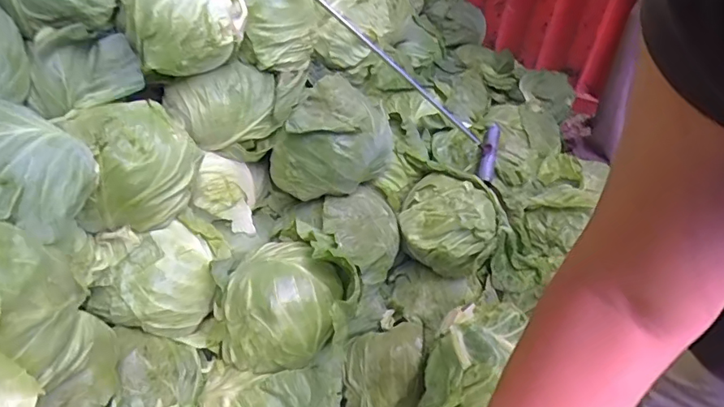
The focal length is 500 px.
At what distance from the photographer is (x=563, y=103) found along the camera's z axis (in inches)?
47.30

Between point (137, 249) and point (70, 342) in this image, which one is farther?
point (137, 249)

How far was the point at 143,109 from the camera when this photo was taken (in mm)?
614

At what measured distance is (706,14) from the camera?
0.687ft

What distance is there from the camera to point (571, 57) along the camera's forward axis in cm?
145.4

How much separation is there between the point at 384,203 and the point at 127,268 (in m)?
0.397

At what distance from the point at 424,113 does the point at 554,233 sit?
1.051 feet

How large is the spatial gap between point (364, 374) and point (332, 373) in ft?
0.157

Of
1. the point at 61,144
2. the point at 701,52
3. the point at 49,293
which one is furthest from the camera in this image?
the point at 61,144

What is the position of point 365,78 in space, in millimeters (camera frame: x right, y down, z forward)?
(7, -250, 1006)

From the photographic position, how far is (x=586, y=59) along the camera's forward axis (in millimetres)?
1442

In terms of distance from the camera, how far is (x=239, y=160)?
0.751 metres

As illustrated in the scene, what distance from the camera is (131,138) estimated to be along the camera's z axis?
1.931 ft

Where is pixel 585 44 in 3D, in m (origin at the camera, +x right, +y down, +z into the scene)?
(0.639, -0.453, 1.440)

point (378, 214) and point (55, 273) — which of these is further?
point (378, 214)

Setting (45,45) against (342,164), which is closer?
(45,45)

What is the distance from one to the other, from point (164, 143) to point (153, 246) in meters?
0.133

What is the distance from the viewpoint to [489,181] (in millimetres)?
839

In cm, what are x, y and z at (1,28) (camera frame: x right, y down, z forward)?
(-37.7, -18.3, 52.6)

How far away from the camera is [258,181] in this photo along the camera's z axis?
79.0 cm

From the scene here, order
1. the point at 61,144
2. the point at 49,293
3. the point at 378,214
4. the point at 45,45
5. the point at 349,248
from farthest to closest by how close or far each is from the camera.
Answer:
the point at 378,214, the point at 349,248, the point at 45,45, the point at 61,144, the point at 49,293

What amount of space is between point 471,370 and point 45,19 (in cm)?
62.9

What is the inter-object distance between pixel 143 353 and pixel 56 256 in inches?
8.07
